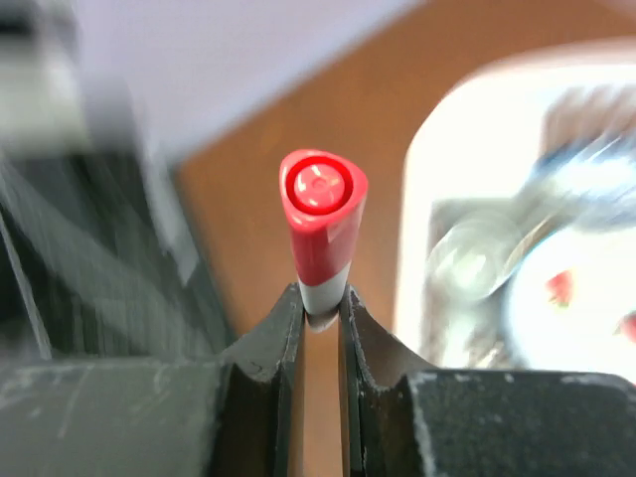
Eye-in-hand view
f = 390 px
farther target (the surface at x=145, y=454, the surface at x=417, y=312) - The surface at x=417, y=312.
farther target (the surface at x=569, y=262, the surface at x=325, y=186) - The surface at x=569, y=262.
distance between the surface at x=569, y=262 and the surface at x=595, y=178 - 8.8 cm.
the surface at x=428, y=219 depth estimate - 40.4 cm.
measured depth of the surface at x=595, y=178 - 37.9 cm.
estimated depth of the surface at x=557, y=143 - 40.2 cm.
